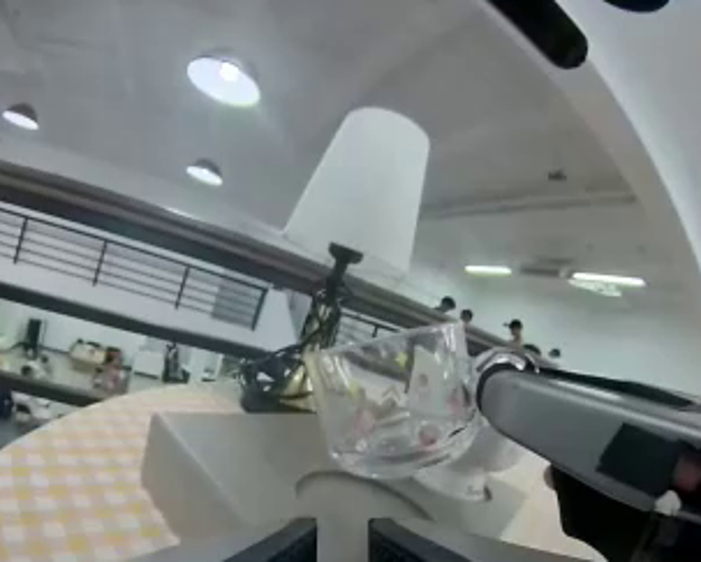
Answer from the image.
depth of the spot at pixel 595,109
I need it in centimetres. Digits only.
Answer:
129.5
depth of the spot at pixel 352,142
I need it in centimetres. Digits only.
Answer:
37.8
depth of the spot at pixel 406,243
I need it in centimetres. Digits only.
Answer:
36.6
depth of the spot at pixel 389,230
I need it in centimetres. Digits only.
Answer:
35.9
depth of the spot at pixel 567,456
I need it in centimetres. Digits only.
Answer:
8.9
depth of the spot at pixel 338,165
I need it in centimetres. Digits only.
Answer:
37.3
